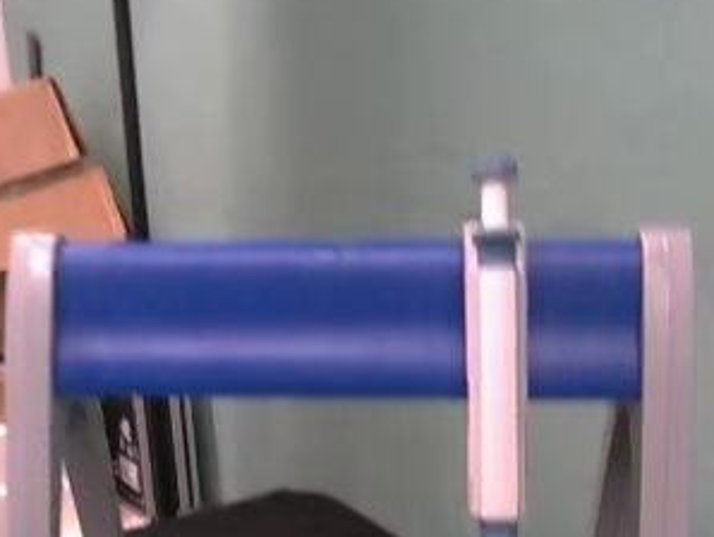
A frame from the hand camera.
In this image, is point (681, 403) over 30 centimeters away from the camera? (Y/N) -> Y
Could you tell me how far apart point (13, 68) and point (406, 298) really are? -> 227 centimeters
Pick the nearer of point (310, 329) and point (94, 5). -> Point (310, 329)
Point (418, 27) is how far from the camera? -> 106 centimeters
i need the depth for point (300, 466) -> 142 centimeters
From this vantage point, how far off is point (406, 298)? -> 41 centimeters
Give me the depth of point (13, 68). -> 243 centimeters
